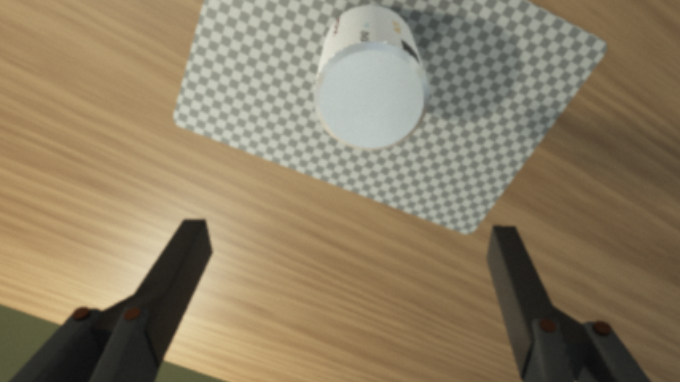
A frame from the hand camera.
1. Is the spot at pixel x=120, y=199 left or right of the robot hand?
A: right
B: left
B: left
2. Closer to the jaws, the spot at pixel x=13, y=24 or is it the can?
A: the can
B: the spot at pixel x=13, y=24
A: the can
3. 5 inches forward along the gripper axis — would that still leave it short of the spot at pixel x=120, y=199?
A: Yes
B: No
A: Yes
